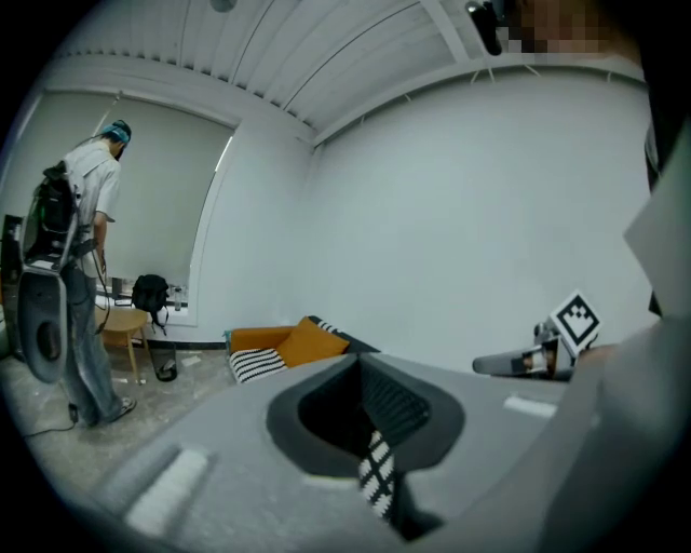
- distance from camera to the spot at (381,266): 1.0 m
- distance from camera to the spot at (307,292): 1.5 m
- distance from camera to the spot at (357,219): 1.2 m
